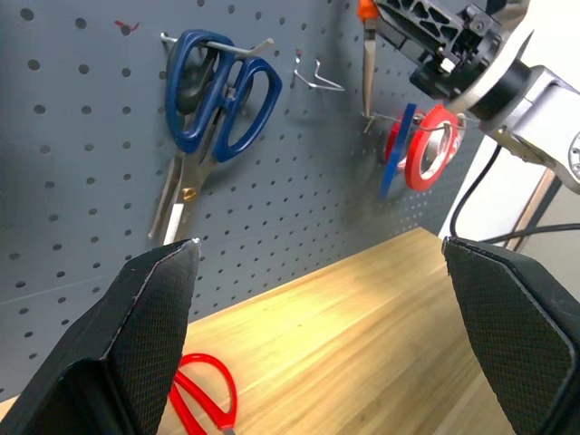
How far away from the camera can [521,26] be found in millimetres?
231

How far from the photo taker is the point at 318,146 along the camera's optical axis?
1.243 feet

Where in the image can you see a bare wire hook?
(314, 74)

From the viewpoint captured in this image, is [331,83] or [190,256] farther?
[331,83]

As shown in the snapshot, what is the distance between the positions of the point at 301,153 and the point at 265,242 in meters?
0.108

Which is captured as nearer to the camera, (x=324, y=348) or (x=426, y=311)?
(x=324, y=348)

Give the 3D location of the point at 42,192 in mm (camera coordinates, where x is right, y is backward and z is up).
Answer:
(-153, -223, 17)

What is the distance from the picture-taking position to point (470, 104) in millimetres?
253

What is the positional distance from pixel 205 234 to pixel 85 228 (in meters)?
0.106

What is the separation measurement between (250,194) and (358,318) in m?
0.228

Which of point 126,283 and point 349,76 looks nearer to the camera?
point 126,283

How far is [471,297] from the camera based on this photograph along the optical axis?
0.089m

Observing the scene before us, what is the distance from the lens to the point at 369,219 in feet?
1.782

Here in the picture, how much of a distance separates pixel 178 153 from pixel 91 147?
55mm

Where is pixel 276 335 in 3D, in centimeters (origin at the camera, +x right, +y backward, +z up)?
(-1.1, -40.6, -13.3)

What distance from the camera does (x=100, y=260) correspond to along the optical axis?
0.905 ft

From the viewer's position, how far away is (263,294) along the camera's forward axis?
1.488ft

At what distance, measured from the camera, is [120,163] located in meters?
0.247
